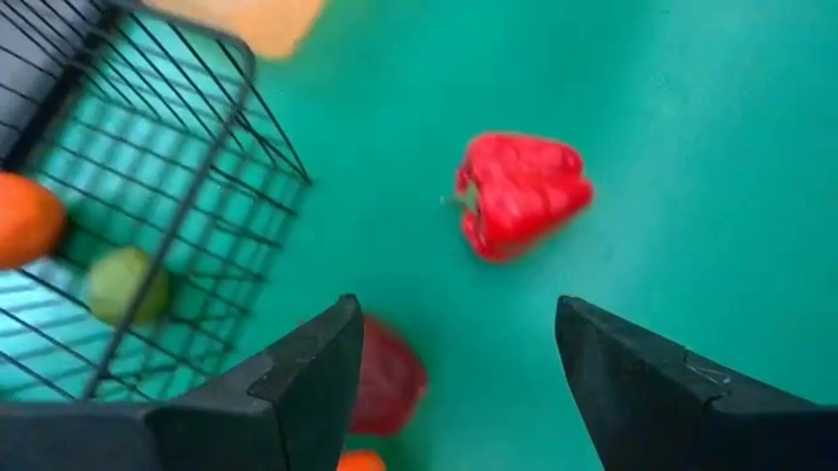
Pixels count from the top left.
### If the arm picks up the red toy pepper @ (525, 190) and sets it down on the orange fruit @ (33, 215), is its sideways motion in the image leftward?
yes

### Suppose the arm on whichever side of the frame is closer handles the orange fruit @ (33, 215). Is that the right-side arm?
no

